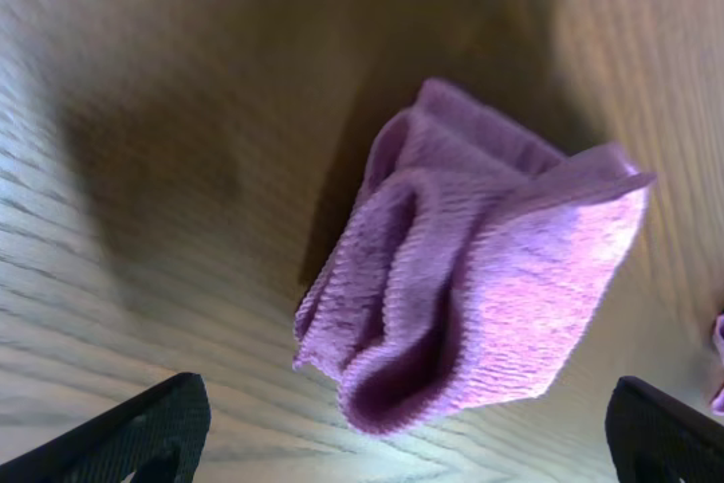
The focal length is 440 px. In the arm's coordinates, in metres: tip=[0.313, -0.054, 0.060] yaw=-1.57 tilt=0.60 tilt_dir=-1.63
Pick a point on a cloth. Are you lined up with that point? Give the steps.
Cloth: at (451, 299)
Spot straight below the gripper: (328, 313)
Offset right in the picture ≈ 0.030 m
Offset up in the picture ≈ 0.003 m
Picture right, in the arm's axes = (cos(yaw), sin(yaw)) = (cos(-1.57), sin(-1.57)) = (0.001, -1.000)
Picture up, in the arm's axes = (-sin(yaw), cos(yaw)) = (1.000, 0.001)
Move = offset right × picture right + offset up × picture up = 0.030 × (0.001, -1.000) + 0.003 × (1.000, 0.001) = (0.003, -0.030) m
Goal = tip + move = (0.313, -0.054) + (0.003, -0.030) = (0.316, -0.084) m
Distance to move = √(0.003² + (-0.030)²) = 0.030 m
Lined up (within 0.02 m)? 0.030 ≥ 0.02, so no
